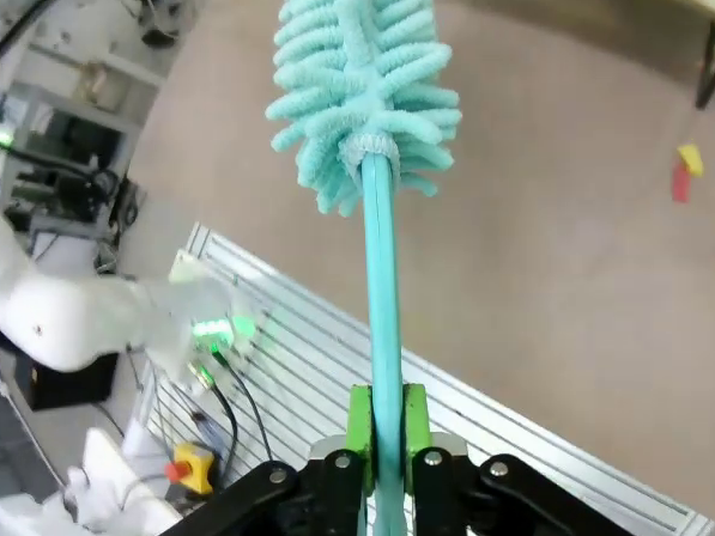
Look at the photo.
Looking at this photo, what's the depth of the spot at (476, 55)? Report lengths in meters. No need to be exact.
about 0.46 m
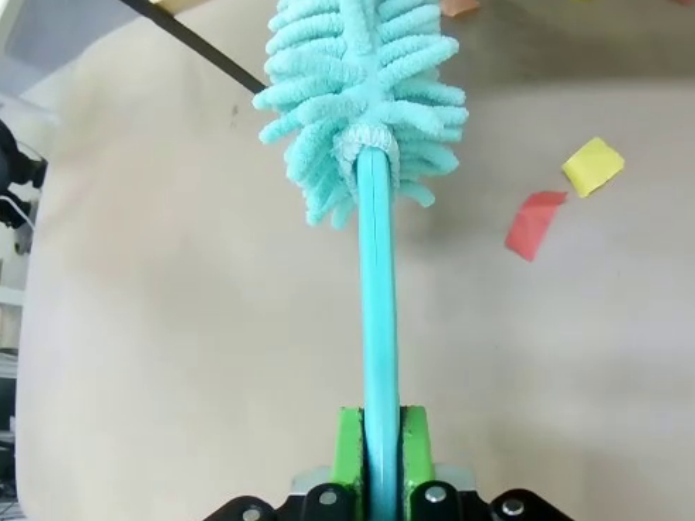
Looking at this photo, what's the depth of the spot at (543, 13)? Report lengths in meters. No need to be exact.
about 0.30 m
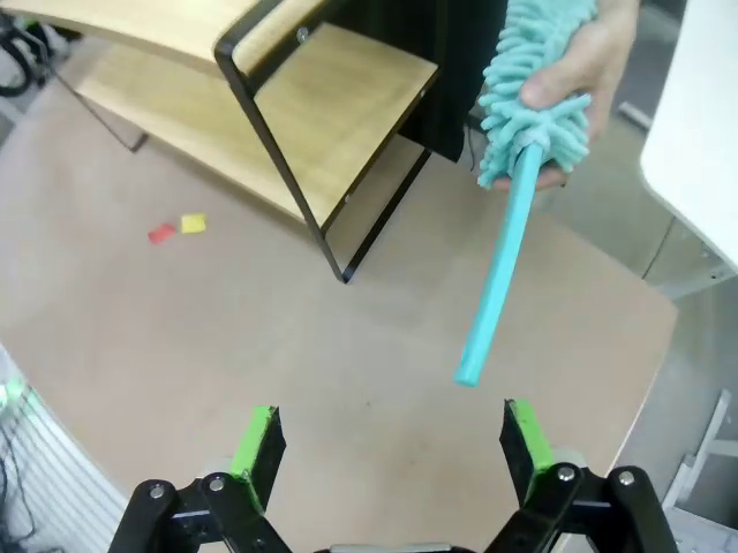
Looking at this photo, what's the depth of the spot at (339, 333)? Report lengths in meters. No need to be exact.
about 0.49 m
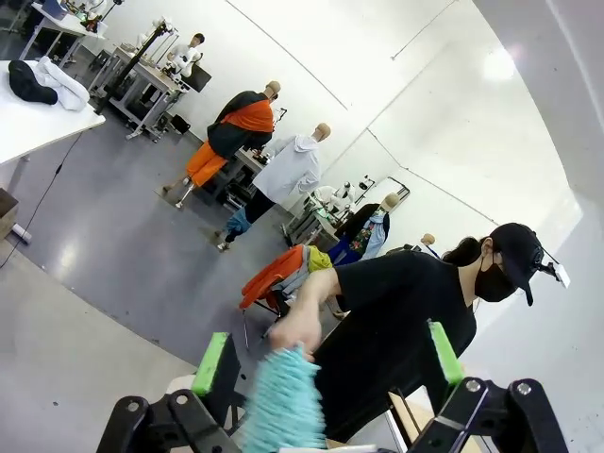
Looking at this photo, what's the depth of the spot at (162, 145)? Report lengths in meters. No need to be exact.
about 4.50 m
